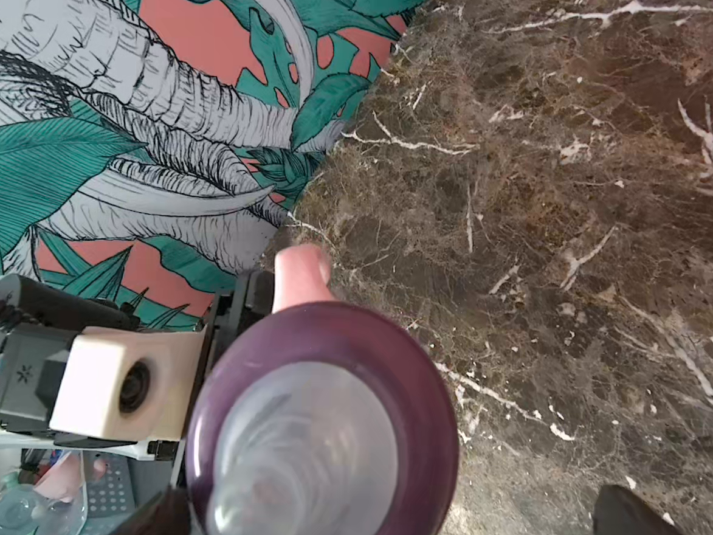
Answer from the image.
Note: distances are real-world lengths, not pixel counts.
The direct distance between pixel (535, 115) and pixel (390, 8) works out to 15.6 in.
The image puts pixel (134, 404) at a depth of 6.1 in.
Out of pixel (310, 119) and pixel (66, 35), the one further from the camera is pixel (310, 119).
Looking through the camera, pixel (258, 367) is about 3.6 in away.
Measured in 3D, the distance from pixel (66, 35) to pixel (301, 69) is 12.4 in.
